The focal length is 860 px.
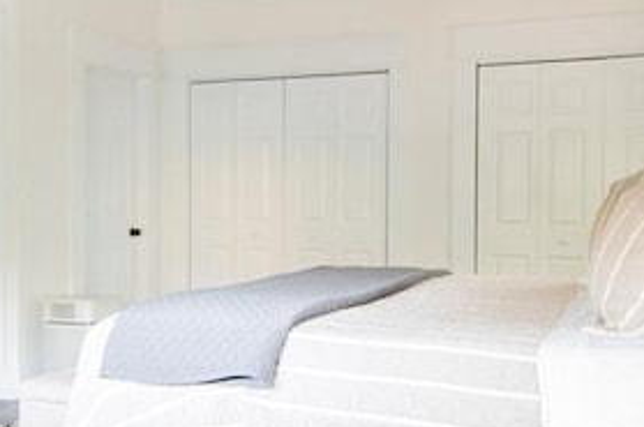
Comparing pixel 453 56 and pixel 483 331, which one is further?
pixel 453 56

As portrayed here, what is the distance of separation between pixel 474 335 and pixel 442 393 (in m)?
0.20

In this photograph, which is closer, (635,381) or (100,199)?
(635,381)

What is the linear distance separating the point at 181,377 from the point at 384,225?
344cm

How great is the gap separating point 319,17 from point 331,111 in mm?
623

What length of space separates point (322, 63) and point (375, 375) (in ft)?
12.3

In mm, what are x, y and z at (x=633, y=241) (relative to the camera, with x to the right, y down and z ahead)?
(726, 62, 2162)

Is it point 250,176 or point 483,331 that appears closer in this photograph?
point 483,331

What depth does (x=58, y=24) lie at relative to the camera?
4800mm

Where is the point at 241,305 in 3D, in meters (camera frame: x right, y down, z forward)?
(-0.22, 0.25, 2.34)

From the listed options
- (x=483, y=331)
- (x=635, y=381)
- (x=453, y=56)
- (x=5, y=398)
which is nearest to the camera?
(x=635, y=381)

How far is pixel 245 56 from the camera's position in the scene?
576 centimetres

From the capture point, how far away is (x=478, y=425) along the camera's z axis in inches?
79.1

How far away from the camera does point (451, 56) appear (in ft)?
17.6

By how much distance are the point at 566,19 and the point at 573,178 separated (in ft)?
3.01

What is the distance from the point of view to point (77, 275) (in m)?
5.02

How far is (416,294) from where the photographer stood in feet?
10.1

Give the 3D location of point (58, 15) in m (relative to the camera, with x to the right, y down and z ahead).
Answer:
(-1.53, -1.16, 4.80)

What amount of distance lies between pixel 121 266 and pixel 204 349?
3.64 metres

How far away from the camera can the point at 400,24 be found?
543 centimetres

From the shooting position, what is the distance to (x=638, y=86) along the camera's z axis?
5067 millimetres

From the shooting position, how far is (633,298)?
83.0 inches

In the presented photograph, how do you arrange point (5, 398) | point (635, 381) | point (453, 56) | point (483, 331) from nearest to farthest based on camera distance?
point (635, 381)
point (483, 331)
point (5, 398)
point (453, 56)
